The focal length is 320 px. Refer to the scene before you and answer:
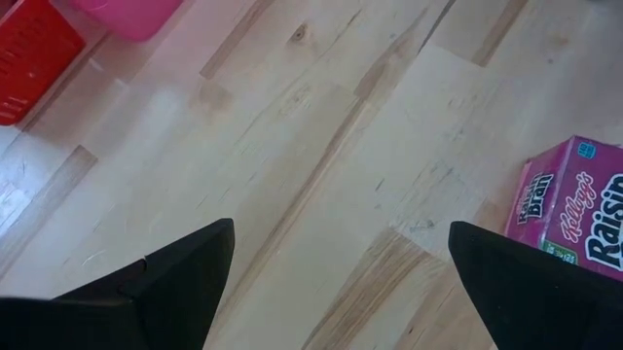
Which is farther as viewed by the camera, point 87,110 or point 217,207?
point 87,110

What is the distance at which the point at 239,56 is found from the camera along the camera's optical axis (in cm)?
23.9

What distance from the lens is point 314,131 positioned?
219mm

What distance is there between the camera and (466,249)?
9.7cm

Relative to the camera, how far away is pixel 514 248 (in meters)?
0.082

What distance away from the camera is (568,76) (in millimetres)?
208

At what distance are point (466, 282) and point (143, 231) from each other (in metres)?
0.205

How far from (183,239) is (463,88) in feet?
0.668

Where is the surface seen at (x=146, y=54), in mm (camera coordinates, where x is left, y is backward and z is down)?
(134, -249, -98)

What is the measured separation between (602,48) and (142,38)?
1.093ft

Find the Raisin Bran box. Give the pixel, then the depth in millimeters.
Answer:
(574, 204), 154 millimeters

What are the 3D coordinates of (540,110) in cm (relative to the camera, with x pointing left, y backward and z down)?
(-14.9, -20.6, -4.5)

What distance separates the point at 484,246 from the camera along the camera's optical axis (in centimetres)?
8.8

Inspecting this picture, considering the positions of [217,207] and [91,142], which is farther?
[91,142]

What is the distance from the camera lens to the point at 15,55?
0.215m

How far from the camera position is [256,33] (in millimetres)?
242

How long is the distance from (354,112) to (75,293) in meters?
0.188

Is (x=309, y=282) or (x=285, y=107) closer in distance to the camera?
(x=309, y=282)
